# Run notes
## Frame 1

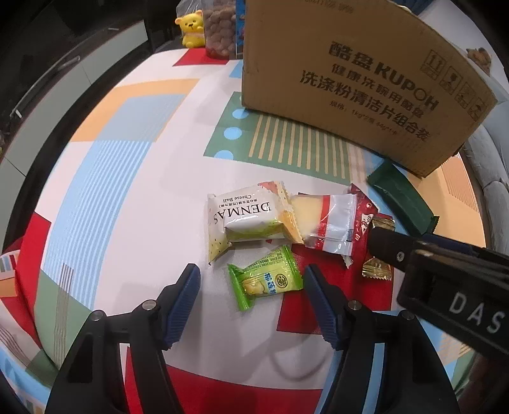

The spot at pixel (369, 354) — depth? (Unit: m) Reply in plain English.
About 0.046 metres.

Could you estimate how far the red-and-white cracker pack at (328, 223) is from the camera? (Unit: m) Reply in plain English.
0.121 metres, roughly.

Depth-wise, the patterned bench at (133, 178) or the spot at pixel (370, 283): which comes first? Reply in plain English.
That's the spot at pixel (370, 283).

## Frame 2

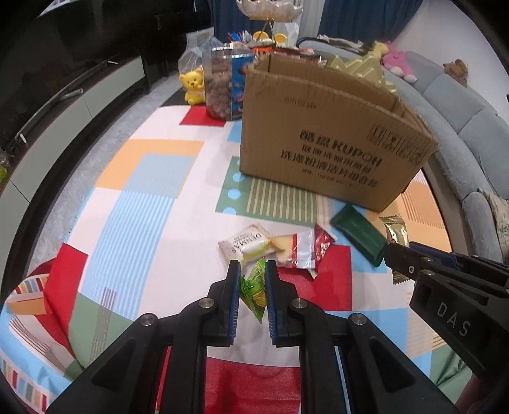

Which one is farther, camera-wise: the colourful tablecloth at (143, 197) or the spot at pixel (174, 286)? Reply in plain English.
Probably the colourful tablecloth at (143, 197).

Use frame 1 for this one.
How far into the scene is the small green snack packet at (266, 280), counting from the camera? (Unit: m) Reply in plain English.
Roughly 0.115 metres from the viewpoint.

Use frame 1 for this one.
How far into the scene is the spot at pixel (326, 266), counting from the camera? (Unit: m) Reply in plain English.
0.133 metres from the camera.

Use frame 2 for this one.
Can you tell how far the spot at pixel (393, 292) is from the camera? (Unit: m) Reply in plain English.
The depth is 0.201 metres.

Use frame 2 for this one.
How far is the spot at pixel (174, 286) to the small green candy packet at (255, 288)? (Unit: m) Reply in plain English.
The distance is about 0.120 metres.

